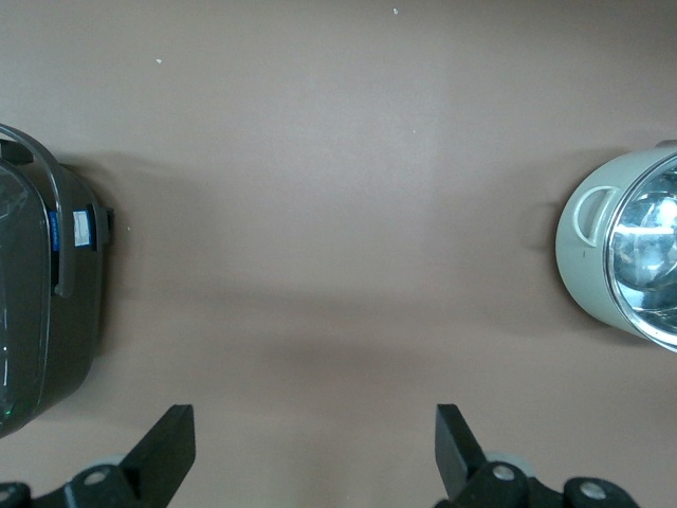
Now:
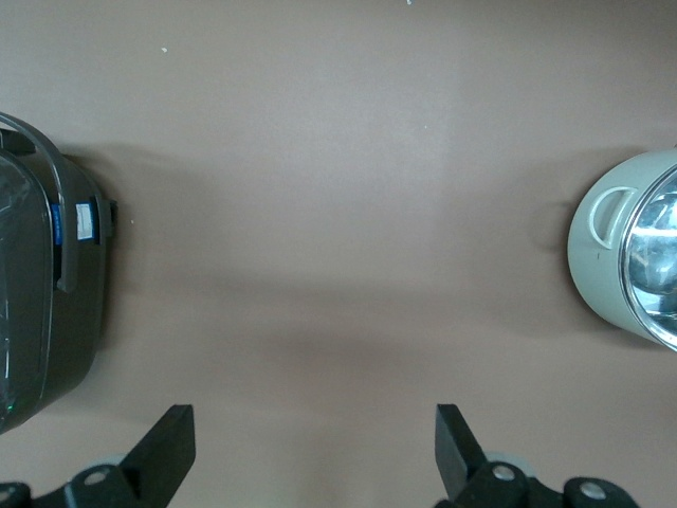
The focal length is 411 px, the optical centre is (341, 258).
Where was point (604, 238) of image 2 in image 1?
[589, 236]
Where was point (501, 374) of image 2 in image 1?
[494, 373]
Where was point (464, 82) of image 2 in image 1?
[451, 87]
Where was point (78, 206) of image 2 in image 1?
[75, 214]
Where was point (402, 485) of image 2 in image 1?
[399, 486]
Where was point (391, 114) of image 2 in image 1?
[381, 120]
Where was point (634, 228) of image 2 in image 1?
[616, 225]
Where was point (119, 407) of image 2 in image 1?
[117, 413]
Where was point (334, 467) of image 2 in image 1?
[331, 469]
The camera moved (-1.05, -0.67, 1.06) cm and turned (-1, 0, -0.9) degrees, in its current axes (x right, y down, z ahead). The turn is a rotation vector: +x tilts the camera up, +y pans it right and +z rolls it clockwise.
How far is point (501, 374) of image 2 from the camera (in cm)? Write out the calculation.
In image 1: (494, 373)
Lens distortion: small
Corrected for the turn = (494, 373) rotated by (1, 0, 0.9) degrees = (492, 368)
Parallax in x = 492 - 501 = -9 px, too small to triangulate
Estimated depth ≈ 60.6 cm
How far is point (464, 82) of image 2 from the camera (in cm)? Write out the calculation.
In image 1: (451, 87)
Lens distortion: small
Corrected for the turn = (451, 87) rotated by (1, 0, 0.9) degrees = (455, 80)
Parallax in x = 455 - 464 = -9 px, too small to triangulate
Estimated depth ≈ 55.1 cm
